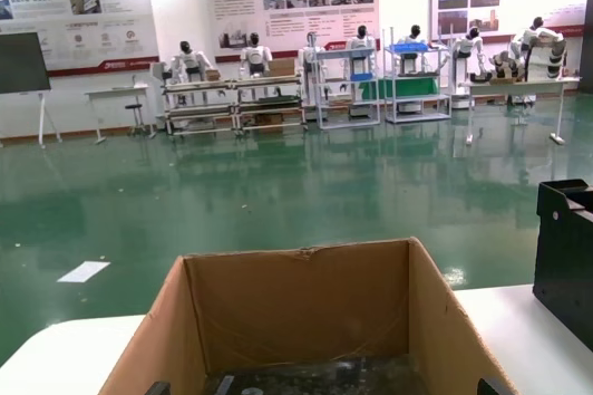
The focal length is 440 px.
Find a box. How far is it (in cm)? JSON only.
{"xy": [229, 311], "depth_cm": 46.4}
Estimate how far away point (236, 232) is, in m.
3.202
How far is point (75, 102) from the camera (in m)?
6.743
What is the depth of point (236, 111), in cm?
630.7
